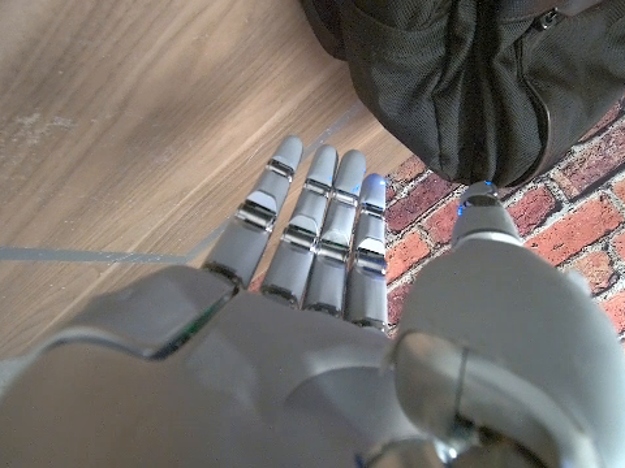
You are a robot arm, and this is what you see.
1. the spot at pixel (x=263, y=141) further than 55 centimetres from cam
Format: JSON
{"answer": false}
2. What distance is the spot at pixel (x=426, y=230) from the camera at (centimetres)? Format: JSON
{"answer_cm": 57.1}
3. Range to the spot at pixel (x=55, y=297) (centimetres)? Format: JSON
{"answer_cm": 37.5}
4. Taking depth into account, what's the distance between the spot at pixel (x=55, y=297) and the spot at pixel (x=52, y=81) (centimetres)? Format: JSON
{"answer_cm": 27.1}
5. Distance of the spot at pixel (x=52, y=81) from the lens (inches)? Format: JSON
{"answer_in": 7.8}
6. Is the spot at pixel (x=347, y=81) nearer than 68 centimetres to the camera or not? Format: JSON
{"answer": true}
